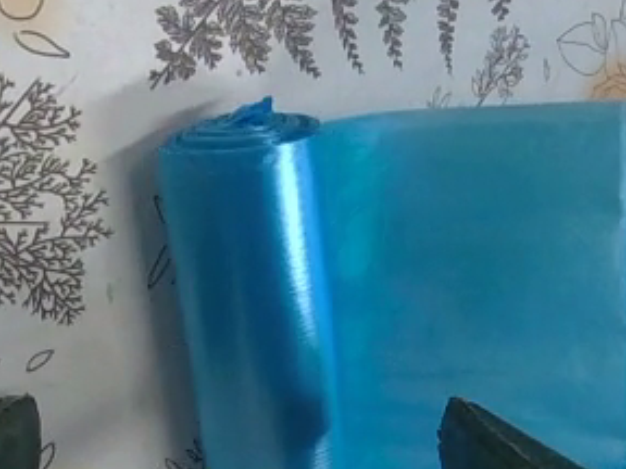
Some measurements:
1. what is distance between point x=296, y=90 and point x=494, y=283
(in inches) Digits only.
2.2
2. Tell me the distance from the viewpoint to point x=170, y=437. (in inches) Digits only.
6.7
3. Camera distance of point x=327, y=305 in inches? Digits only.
6.3
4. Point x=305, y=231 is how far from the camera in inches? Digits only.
5.9
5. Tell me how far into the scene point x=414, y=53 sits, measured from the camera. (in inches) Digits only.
7.9
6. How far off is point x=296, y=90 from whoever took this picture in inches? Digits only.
7.0
